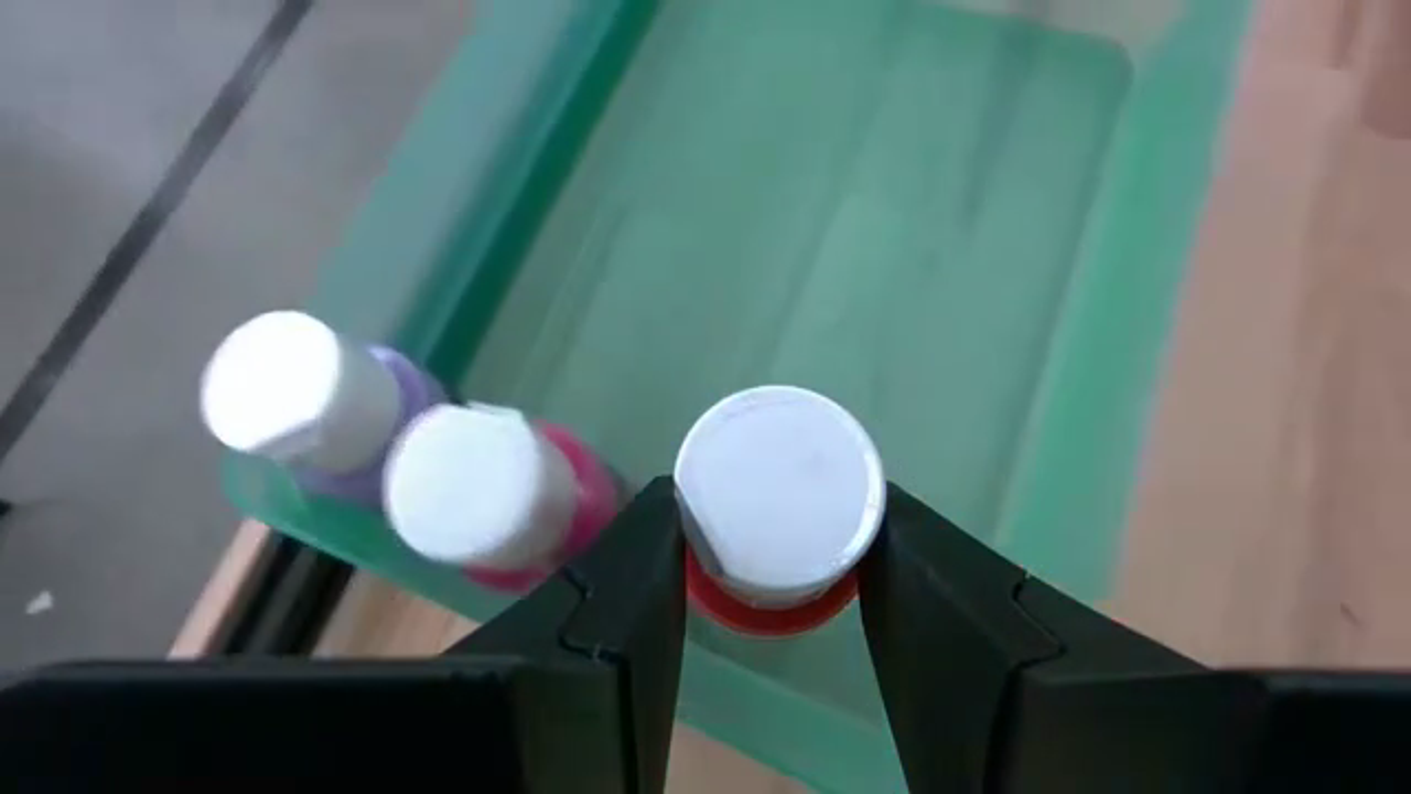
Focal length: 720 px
Tell me how wide the white cap at column 781, row 484 is.
2.6 centimeters

Which object has the greater depth, the translucent green tray or the white cap at column 781, row 484?
The translucent green tray

What's the straight distance from the white cap at column 781, row 484 over to the translucent green tray at column 845, row 197?
16.7 centimeters

